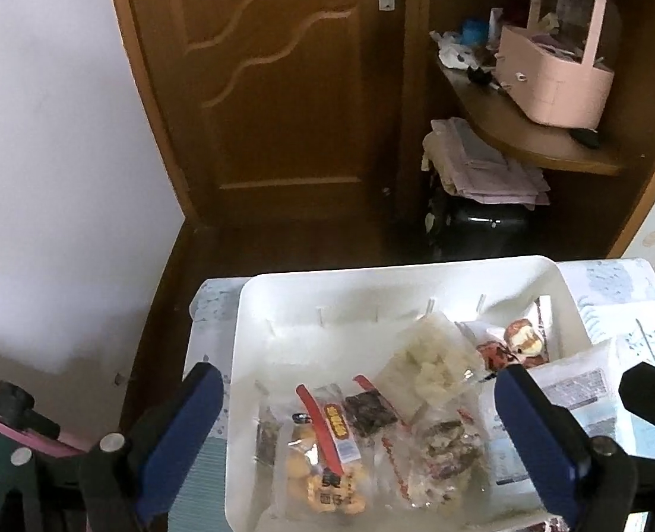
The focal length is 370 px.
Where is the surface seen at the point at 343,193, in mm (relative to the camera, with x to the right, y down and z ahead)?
(58, -269, 1339)

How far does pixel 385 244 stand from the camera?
134.9cm

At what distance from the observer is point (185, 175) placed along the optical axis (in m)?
1.29

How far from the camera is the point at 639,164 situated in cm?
45.9

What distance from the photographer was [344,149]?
1202mm

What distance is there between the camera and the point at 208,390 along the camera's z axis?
10.0 cm

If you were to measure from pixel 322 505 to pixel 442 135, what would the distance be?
0.97 meters

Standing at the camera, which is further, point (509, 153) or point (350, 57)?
point (350, 57)

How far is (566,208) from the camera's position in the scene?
2.428ft

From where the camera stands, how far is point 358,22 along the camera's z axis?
0.86m

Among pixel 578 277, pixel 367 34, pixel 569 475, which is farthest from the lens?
pixel 367 34

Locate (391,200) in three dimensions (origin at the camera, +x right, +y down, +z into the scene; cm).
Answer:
(23.9, -24.8, 135.7)

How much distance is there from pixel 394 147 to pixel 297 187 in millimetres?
380

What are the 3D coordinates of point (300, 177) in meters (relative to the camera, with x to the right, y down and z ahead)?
(-0.099, -0.319, 1.296)

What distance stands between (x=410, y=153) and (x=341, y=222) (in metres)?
0.41

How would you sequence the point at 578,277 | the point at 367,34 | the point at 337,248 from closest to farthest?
1. the point at 578,277
2. the point at 367,34
3. the point at 337,248

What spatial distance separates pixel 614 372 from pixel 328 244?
3.911 ft

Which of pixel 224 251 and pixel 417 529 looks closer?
pixel 417 529

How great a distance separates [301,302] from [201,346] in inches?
5.27

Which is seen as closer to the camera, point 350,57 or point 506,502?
point 506,502

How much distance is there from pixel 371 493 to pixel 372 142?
43.45 inches

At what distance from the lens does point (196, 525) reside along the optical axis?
26.5 cm

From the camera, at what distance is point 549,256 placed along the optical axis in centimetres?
84.3
